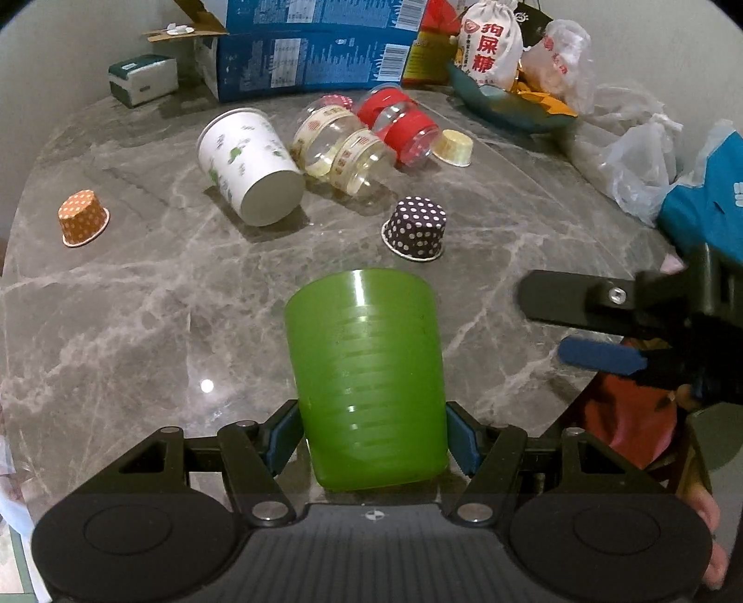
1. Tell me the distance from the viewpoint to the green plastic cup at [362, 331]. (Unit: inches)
~4.8 in
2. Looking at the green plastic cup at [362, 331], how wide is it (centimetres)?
~5.7 cm
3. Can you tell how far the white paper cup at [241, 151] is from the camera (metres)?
~0.201 m
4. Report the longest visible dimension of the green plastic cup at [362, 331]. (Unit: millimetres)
~80 mm
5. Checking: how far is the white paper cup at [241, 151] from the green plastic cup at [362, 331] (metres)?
~0.168 m
